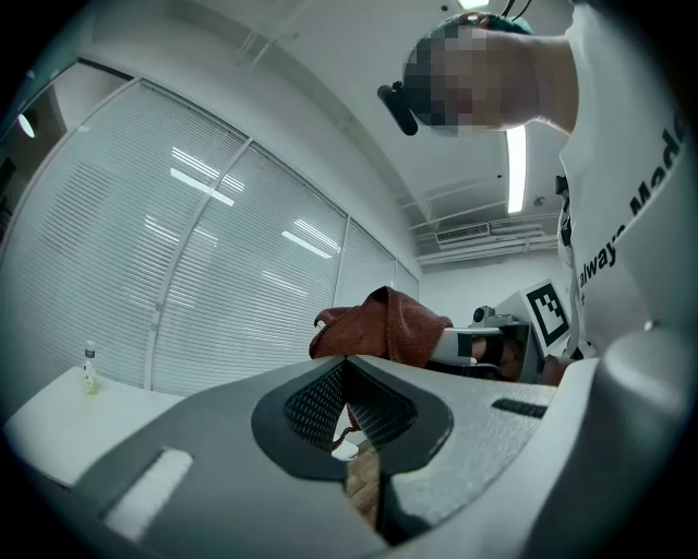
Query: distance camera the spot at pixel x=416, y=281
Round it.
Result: 2.9 m, roughly.
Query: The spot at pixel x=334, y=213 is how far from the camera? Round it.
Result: The spot at pixel x=334, y=213 sits about 1.5 m away.
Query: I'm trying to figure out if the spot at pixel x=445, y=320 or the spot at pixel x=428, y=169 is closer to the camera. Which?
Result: I'd say the spot at pixel x=445, y=320.
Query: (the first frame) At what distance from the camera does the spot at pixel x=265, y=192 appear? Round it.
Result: I'd estimate 1.0 m.
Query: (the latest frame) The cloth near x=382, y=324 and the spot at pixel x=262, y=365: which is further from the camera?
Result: The spot at pixel x=262, y=365 is farther.
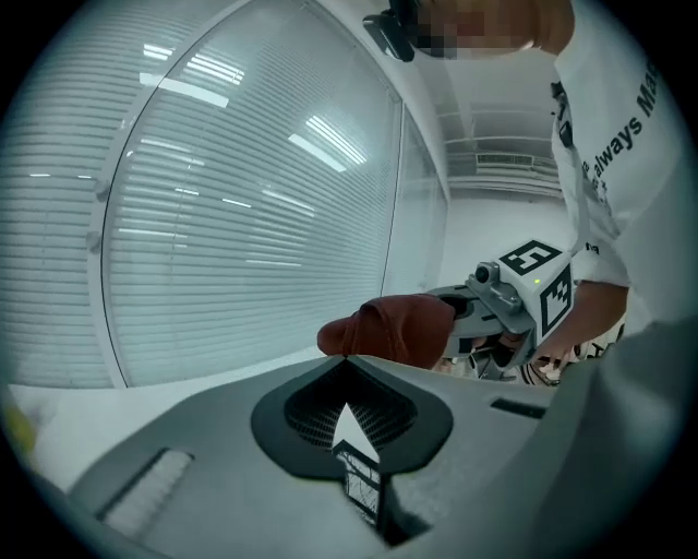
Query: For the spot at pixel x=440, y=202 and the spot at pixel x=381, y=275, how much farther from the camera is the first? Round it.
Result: 1.0 m more distance.
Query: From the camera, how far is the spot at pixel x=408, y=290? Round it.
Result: Looks like 1.4 m.
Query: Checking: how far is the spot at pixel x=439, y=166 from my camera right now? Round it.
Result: It's about 1.7 m away.
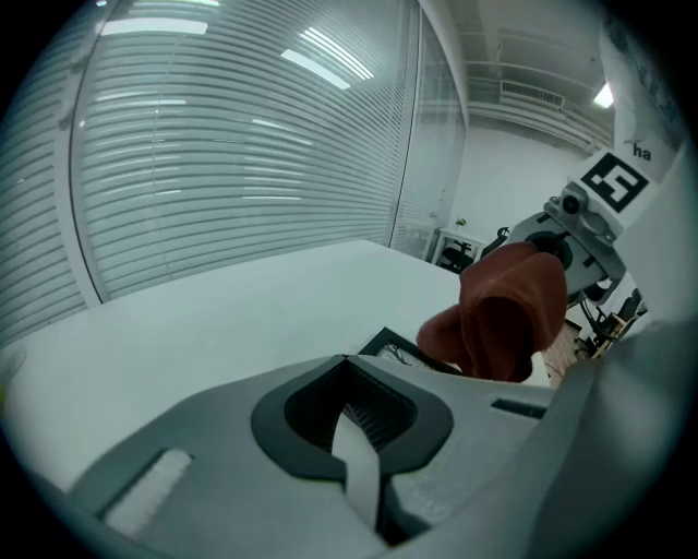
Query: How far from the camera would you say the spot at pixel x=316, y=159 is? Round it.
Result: 0.4 m, roughly.
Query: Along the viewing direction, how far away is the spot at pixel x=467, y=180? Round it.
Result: Close to 2.0 m.
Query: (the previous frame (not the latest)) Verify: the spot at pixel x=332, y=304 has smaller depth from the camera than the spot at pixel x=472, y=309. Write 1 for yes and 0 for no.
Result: 0
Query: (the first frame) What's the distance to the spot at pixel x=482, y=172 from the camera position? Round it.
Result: The camera is 1.6 m from the spot at pixel x=482, y=172.
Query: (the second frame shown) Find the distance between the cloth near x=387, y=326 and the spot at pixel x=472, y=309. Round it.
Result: Roughly 0.1 m.
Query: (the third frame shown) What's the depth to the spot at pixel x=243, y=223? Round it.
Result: Roughly 0.3 m from the viewpoint.
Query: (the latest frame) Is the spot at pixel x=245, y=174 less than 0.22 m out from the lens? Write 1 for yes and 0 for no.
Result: 0
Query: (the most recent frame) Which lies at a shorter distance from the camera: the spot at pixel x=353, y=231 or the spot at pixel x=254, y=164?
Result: The closer one is the spot at pixel x=254, y=164.
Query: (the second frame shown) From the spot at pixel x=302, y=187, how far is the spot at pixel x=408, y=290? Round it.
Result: approx 1.2 m
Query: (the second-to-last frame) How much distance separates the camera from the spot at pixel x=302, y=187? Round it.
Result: It's 0.5 m away.
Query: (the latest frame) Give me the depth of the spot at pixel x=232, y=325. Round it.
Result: The camera is 0.2 m from the spot at pixel x=232, y=325.
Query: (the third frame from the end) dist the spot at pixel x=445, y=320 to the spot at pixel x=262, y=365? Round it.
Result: About 1.0 m, straight-line.
